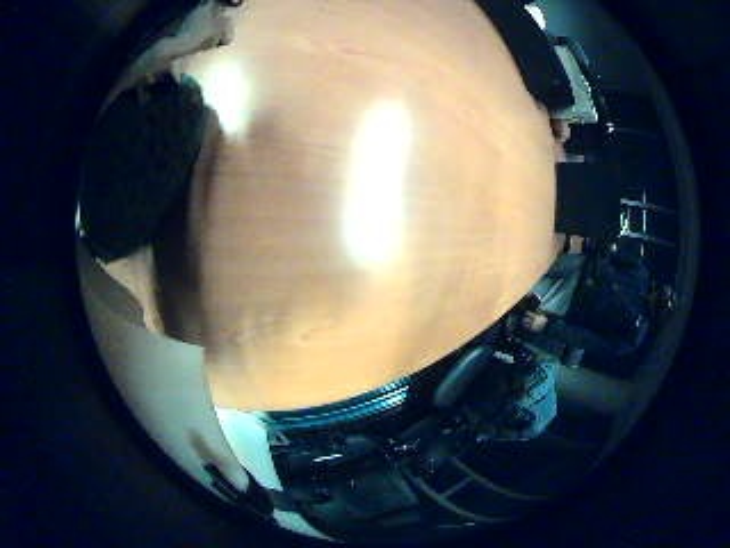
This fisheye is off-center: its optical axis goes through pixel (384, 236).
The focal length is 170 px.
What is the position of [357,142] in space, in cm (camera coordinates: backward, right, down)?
(-10.3, -2.0, -6.0)

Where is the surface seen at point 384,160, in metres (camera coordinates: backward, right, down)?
(-0.115, -0.002, -0.051)

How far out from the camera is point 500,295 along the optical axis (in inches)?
10.03

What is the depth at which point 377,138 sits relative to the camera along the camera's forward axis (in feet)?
0.359

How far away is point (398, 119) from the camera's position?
0.376 ft

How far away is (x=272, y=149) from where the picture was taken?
0.080 meters

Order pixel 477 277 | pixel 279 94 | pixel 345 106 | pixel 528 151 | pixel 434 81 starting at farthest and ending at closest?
pixel 528 151
pixel 477 277
pixel 434 81
pixel 345 106
pixel 279 94

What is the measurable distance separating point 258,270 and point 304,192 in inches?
2.12

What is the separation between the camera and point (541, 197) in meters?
0.332

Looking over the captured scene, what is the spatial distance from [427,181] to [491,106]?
0.591ft

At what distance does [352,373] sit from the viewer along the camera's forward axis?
0.420ft

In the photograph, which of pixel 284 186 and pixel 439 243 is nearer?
pixel 284 186

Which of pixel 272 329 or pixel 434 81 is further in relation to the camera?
pixel 434 81

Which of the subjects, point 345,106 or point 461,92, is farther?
point 461,92

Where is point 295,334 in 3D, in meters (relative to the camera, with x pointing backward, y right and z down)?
(-0.100, -0.064, 0.071)

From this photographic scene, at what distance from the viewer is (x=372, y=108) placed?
104mm

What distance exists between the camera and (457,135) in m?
0.148

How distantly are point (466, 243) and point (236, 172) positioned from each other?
0.668ft

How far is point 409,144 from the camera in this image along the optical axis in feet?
0.403

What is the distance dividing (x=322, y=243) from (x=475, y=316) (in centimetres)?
23.6

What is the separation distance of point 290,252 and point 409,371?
18.8 cm

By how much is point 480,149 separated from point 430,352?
247mm

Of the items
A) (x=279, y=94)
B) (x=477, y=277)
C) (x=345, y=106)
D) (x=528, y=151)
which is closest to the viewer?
(x=279, y=94)
